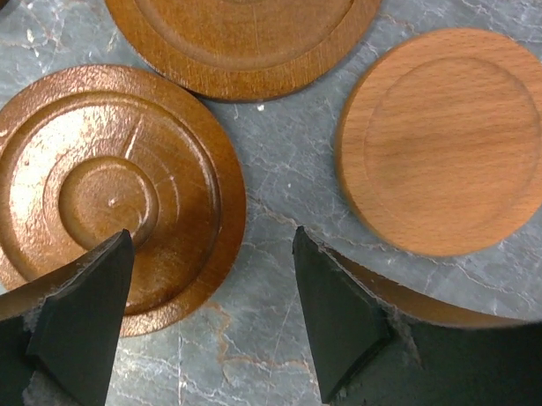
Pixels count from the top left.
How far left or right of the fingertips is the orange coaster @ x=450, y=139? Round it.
Right by 4 inches

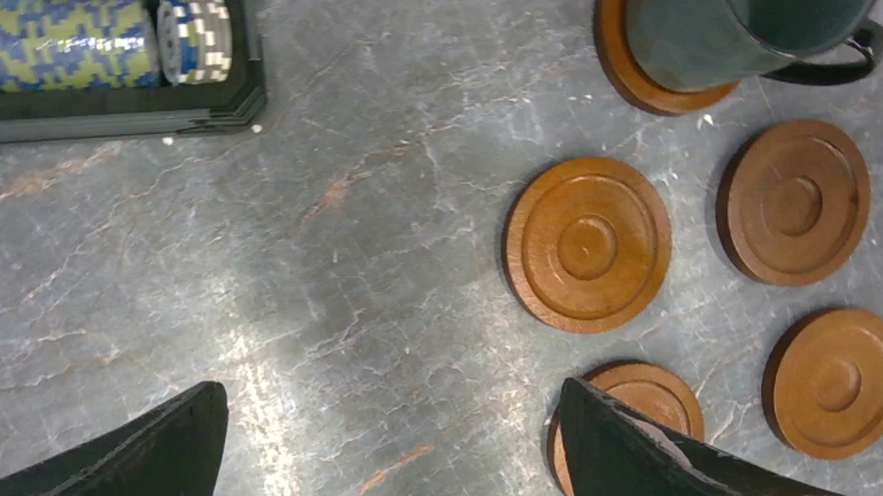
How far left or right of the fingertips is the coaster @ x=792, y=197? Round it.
Right by 11 inches

